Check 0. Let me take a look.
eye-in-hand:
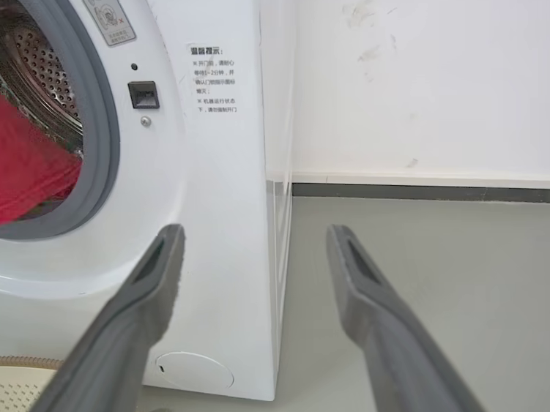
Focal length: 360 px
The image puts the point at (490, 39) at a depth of 29.6 inches.
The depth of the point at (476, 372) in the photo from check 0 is 23.1 inches.
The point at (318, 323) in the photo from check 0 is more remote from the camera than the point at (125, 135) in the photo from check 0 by 14.2 inches.
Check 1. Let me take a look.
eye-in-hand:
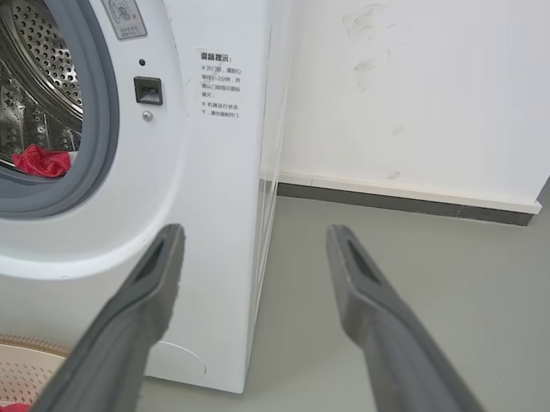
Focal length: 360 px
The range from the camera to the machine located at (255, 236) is 14.4 inches.
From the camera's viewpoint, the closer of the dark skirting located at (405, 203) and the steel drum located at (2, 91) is the steel drum.
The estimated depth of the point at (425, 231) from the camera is 37.8 inches.
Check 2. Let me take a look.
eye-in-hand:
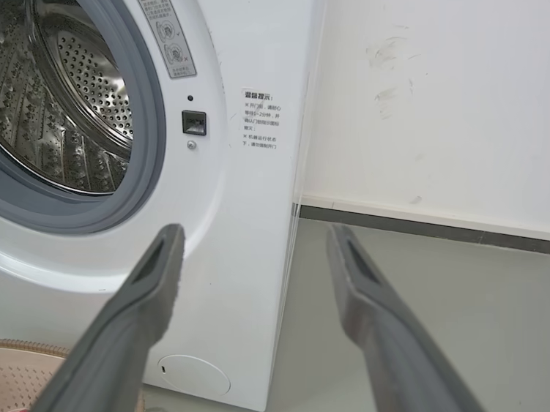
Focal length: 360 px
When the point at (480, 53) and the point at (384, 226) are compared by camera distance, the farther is the point at (384, 226).
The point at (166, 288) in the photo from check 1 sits 3.4 inches from the camera.
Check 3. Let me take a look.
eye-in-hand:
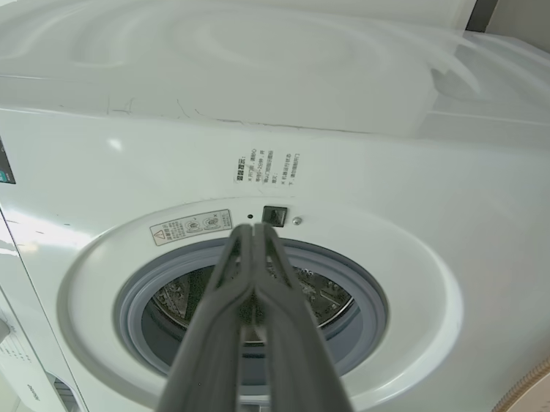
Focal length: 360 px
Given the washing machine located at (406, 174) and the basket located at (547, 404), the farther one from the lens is the basket.
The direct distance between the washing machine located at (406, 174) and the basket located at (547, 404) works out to 16.0 inches.
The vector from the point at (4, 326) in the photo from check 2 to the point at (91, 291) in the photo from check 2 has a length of 9.4 inches.
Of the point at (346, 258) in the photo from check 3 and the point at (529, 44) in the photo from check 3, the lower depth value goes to the point at (346, 258) in the photo from check 3.
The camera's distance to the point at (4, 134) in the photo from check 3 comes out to 10.1 inches.
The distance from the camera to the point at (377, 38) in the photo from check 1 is 30.6 inches.
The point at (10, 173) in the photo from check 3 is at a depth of 10.9 inches.
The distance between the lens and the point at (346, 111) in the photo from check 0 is 34.3 inches.
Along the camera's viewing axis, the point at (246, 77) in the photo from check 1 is 10.4 inches out.
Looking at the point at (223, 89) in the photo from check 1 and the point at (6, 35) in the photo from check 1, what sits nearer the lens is the point at (223, 89) in the photo from check 1.
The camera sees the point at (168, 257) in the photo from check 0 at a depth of 3.6 inches.
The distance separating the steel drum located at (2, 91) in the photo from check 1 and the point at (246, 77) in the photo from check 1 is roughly 25.2 inches.
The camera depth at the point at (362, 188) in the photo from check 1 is 38.8 inches.
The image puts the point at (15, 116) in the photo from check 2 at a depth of 25.2 inches.
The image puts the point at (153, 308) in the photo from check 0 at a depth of 3.2 inches.
